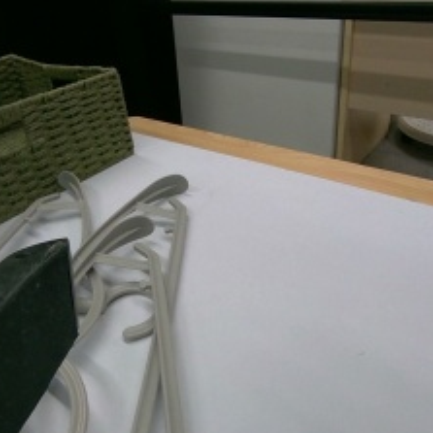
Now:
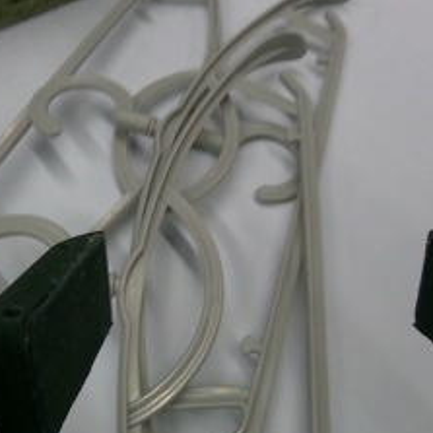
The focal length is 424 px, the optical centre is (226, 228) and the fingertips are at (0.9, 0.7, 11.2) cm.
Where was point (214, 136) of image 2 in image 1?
[85, 301]
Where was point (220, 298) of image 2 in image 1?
[84, 418]
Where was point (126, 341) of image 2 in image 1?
out of view
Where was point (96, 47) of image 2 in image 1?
out of view
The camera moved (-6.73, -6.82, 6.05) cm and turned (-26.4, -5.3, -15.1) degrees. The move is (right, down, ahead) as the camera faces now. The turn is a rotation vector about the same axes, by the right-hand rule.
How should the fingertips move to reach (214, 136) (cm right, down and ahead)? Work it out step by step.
Same point in image 1: (85, 301)
Lens distortion: small
Corrected for the turn = (85, 301) rotated by (26.4, 5.3, 15.1) degrees = (134, 68)
Shift in x = 134 − 214 = -80 px
Pixels from centre = 134 − 226 = -92 px
Depth = (focal length × move right − pixels from centre × move ahead) ÷ shift = (424 × (-6.73) − (-92) × 6.05) ÷ (-80) = (-2853.52 − (-556.6)) ÷ (-80) = -2296.92 ÷ (-80) = 28.7 cm
Right of the camera = (x − centre x) × depth ÷ focal length = (214 − 226) × 28.7 ÷ 424 = -0.8 cm
Down from the camera = (y − centre y) × depth ÷ focal length = (136 − 228) × 28.7 ÷ 424 = -6.2 cm
Offset = (right, down, depth) − fingertips = (-0.8, -6.2, 28.7) − (0.9, 0.7, 11.2) = (-1.7, -6.9, 17.5) cm
Between the fingers? no
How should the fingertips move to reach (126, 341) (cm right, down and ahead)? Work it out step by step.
Same point in image 1: out of view, so can't triangulate
Depth by eye ≈ 20.0 cm
Right of the camera = (x − centre x) × depth ÷ focal length = (126 − 226) × 20.0 ÷ 424 = -4.7 cm
Down from the camera = (y − centre y) × depth ÷ focal length = (341 − 228) × 20.0 ÷ 424 = 5.3 cm
Offset = (right, down, depth) − fingertips = (-4.7, 5.3, 20.0) − (0.9, 0.7, 11.2) = (-5.6, 4.6, 8.8) cm
Between the fingers? no
